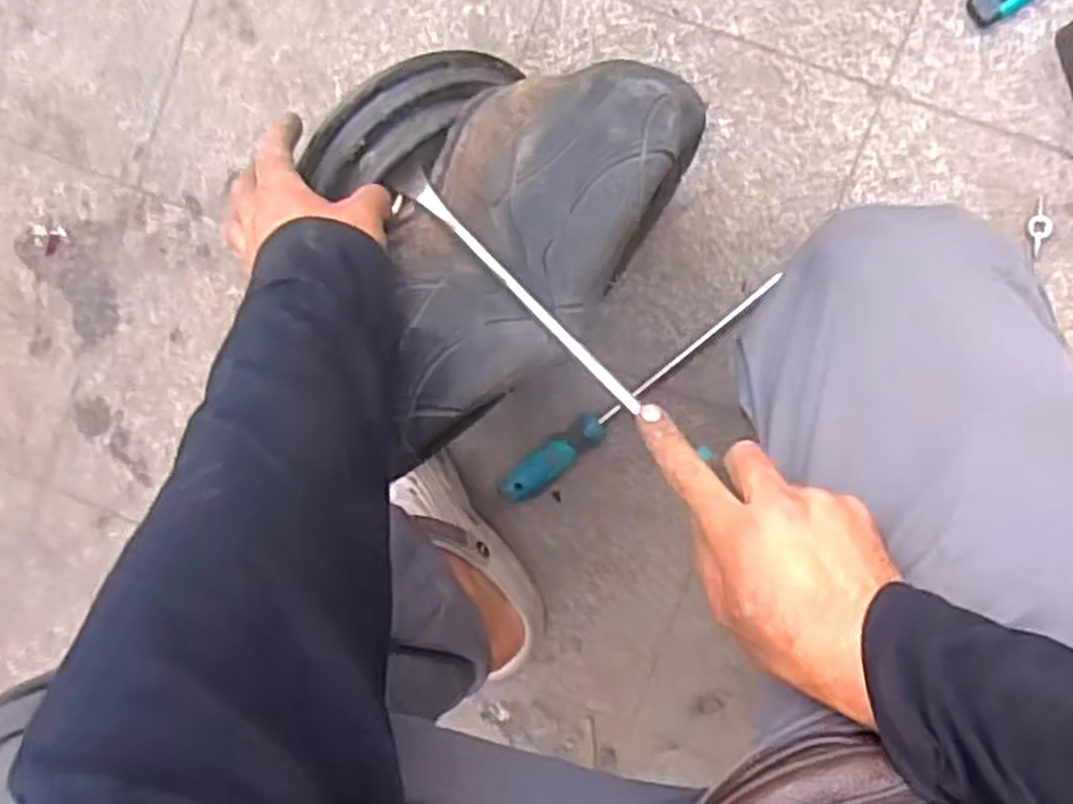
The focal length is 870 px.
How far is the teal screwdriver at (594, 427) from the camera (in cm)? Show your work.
Edge pixels: (515, 501), (772, 274)
Actual size across the line of sight ≈ 29.7 cm
Apparent size = √((772 − 515)² + (501 − 274)²) = 343 px
Distance from the camera = focal length × actual size ÷ apparent size = 870 × 29.7 ÷ 343 = 75.3 cm
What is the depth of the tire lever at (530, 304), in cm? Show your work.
Edge pixels: (403, 176), (642, 414)
Actual size across the line of sight ≈ 20.2 cm
Apparent size = √((642 − 403)² + (414 − 176)²) = 337 px
Distance from the camera = focal length × actual size ÷ apparent size = 870 × 20.2 ÷ 337 = 52.1 cm
